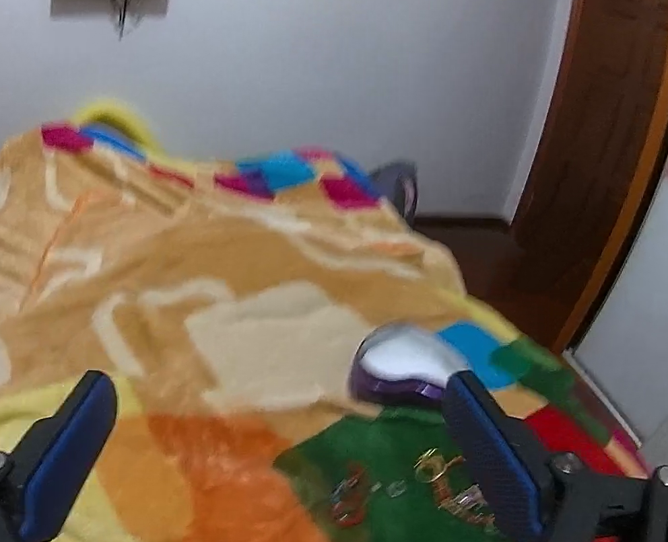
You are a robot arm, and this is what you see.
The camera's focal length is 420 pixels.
If I'm looking through this camera, how far away is point column 352, row 271?
[1] 0.05 m [2] 0.24 m [3] 0.49 m [4] 0.11 m
3
Is point column 126, row 95 less than 0.62 m out from the lens?
[1] Yes [2] No
2
Compared to point column 417, row 331, how much farther from the lens is point column 536, row 111?
[1] 0.93 m [2] 1.57 m
2
does point column 285, row 15 sit closer to the lens than point column 600, row 149 does
[1] No [2] Yes
2
What's the distance from my viewpoint to point column 152, row 44?
[1] 0.75 m [2] 1.79 m [3] 1.16 m
3
Measure the straight-line distance from point column 600, row 149 to point column 152, row 44.
[1] 1.23 m [2] 1.97 m
2
